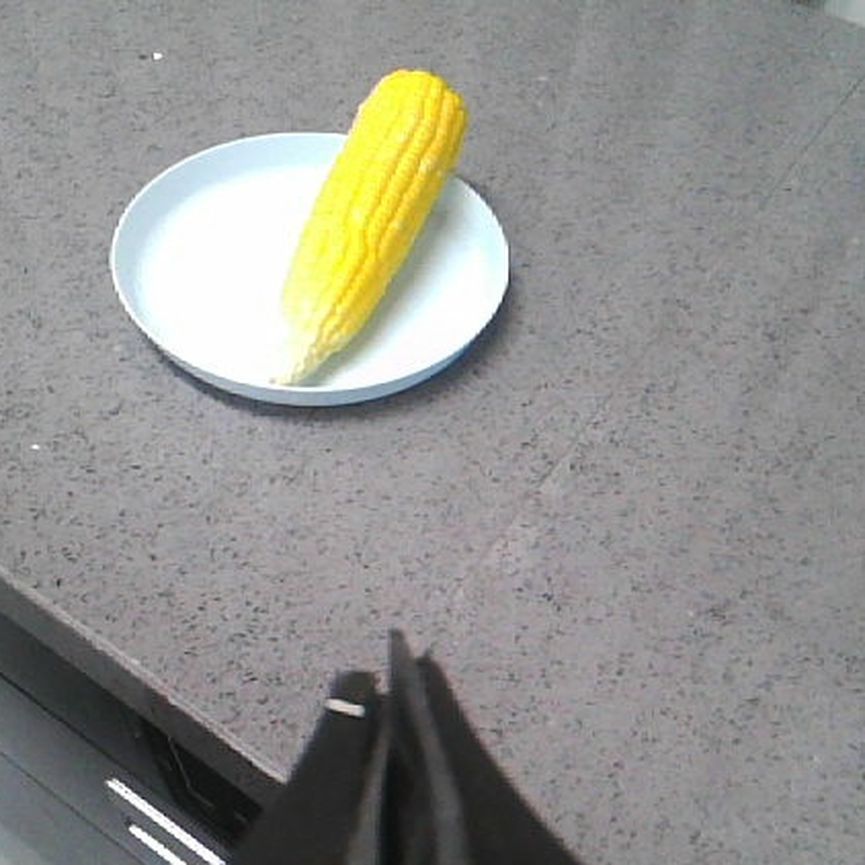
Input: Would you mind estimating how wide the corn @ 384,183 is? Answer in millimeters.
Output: 45 mm
